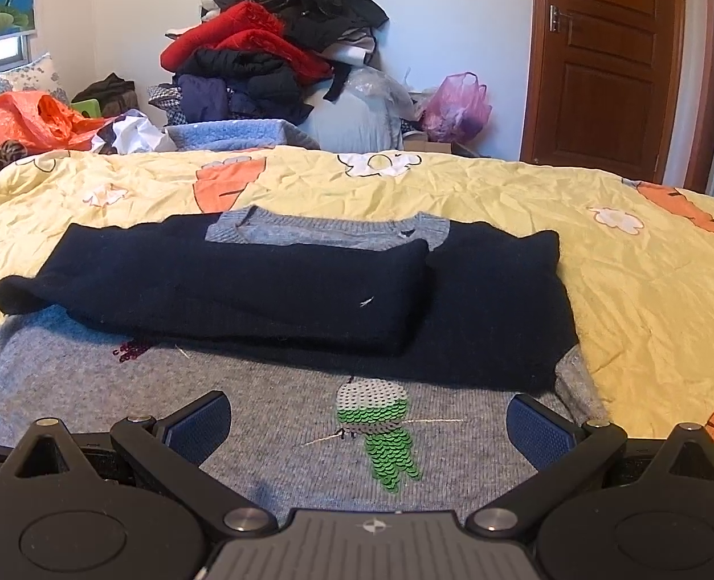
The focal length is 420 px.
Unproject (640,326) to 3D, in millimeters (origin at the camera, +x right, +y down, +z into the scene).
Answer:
(195, 24, 244)

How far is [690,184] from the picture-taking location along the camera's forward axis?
3.231 feet

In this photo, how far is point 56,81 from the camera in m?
1.618

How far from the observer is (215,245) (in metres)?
0.316

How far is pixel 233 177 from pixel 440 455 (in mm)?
420

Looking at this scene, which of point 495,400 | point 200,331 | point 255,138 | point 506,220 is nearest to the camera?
point 495,400

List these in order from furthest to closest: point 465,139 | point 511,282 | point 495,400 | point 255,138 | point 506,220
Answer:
1. point 465,139
2. point 255,138
3. point 506,220
4. point 511,282
5. point 495,400

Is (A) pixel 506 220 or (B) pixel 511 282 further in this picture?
(A) pixel 506 220

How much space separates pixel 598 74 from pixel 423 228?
215.4 cm

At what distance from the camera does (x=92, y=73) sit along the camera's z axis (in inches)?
83.57

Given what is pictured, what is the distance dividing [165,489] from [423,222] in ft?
1.098

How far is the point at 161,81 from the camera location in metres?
2.183

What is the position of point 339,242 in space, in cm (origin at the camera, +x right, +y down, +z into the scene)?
(-1.4, -3.9, 34.4)

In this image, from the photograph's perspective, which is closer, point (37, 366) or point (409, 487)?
point (409, 487)

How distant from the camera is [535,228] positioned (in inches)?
14.48

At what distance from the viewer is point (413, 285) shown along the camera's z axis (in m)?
0.252

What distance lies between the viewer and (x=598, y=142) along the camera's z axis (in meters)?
1.969

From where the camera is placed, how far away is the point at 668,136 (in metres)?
1.829

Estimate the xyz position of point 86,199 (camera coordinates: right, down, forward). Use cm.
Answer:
(-33.0, -11.1, 43.2)

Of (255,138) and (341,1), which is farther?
(341,1)

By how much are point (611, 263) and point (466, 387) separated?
0.669 feet

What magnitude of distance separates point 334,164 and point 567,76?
1.968 meters
